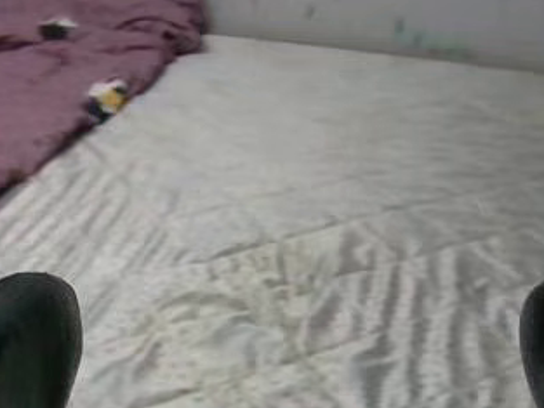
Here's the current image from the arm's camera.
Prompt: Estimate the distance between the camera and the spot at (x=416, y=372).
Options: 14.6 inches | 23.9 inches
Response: 23.9 inches

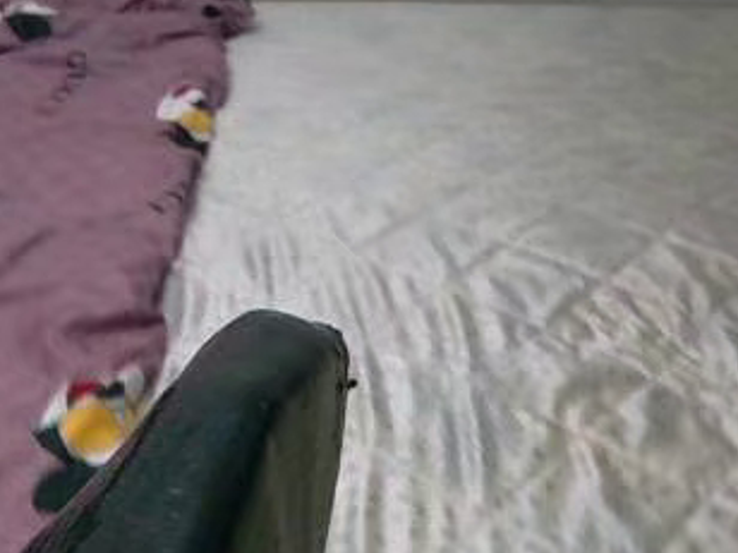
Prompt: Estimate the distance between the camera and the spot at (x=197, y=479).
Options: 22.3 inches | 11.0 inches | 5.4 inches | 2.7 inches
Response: 2.7 inches

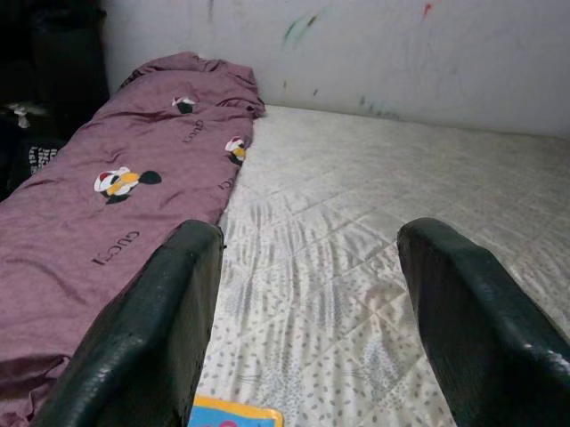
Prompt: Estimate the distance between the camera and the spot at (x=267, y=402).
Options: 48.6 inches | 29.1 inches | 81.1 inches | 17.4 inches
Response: 17.4 inches

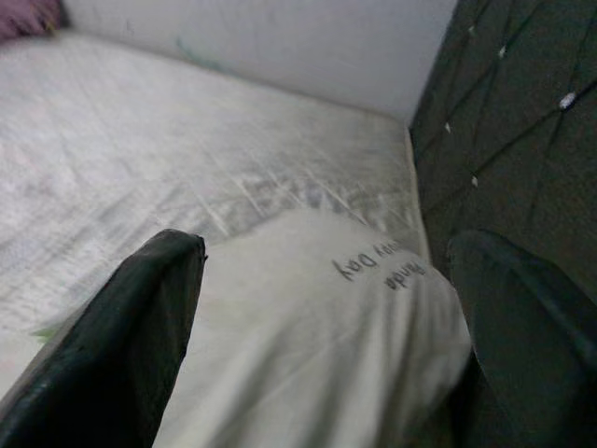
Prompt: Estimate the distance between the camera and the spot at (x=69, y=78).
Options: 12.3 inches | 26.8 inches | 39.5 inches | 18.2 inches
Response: 39.5 inches

